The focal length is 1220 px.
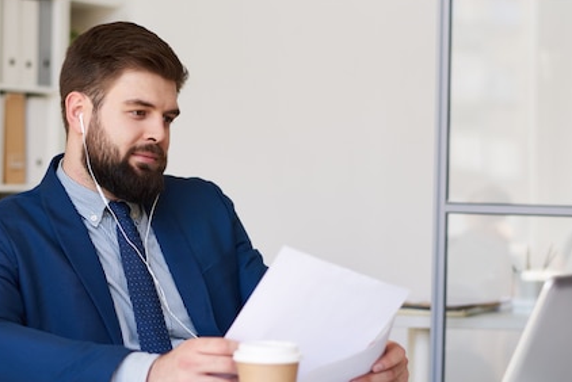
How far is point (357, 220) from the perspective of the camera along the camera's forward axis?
4628mm

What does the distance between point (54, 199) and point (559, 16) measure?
1946 millimetres

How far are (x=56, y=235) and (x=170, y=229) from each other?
286 mm

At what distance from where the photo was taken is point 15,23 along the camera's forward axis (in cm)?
480

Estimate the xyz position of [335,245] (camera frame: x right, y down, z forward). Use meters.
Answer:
(0.19, 0.21, 4.67)

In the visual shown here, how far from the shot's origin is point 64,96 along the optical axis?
2279 mm

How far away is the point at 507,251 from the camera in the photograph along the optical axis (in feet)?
11.7

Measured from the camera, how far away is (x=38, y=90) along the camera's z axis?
4880 mm

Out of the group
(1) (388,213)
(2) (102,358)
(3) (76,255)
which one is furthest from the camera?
(1) (388,213)

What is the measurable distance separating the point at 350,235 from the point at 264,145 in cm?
51

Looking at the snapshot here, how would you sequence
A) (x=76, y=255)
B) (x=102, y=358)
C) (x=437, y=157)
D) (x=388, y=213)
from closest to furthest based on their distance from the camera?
(x=102, y=358)
(x=76, y=255)
(x=437, y=157)
(x=388, y=213)

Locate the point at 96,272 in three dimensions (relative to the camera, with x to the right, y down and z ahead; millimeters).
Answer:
(-315, 137, 2015)

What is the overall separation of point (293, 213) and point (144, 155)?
261cm

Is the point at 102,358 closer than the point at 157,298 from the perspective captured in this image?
Yes

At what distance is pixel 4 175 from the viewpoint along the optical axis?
15.7 ft

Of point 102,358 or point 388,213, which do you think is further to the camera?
point 388,213

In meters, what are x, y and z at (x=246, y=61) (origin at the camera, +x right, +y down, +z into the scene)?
(-0.16, -0.52, 4.86)

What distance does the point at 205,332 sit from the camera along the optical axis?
2168mm

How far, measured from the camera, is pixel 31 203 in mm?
2077

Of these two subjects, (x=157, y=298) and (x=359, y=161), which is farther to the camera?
(x=359, y=161)

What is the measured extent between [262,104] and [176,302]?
269cm

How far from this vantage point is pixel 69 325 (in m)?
1.96

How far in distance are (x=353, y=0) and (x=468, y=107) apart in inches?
45.9
